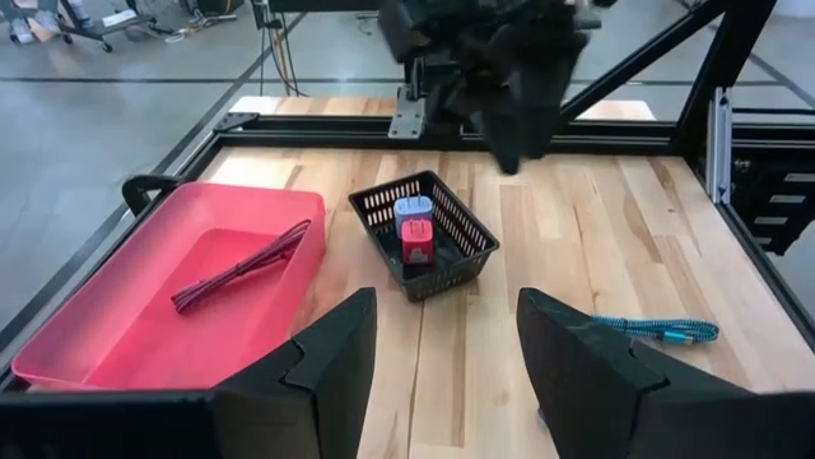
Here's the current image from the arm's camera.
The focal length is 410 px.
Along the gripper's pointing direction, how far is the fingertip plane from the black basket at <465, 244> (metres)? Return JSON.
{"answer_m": 0.343}
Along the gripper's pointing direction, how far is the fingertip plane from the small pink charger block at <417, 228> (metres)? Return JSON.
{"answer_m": 0.337}
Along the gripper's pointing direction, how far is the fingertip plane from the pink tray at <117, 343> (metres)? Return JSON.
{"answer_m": 0.250}
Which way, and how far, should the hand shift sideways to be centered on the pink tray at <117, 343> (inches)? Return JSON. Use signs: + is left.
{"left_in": 12.1}
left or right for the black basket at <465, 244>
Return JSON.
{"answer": "right"}
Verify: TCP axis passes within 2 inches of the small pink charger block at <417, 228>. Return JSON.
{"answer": false}
